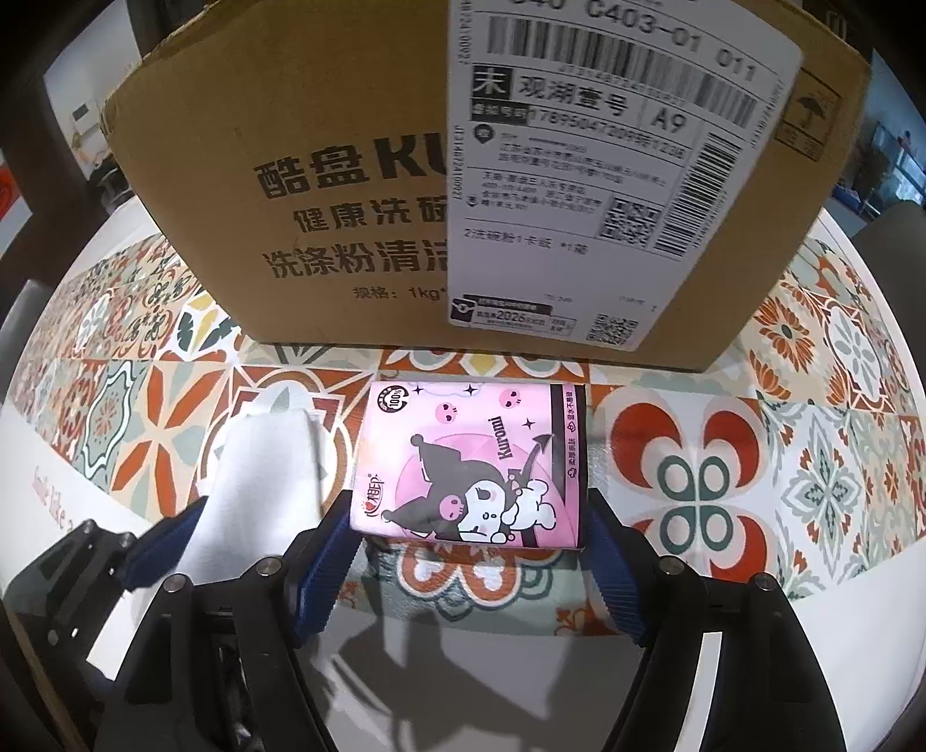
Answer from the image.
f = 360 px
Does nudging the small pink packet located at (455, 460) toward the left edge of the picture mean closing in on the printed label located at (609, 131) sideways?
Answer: no
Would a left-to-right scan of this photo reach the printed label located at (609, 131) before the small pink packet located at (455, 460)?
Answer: no
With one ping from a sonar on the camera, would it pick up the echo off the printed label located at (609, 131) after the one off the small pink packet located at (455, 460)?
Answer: no
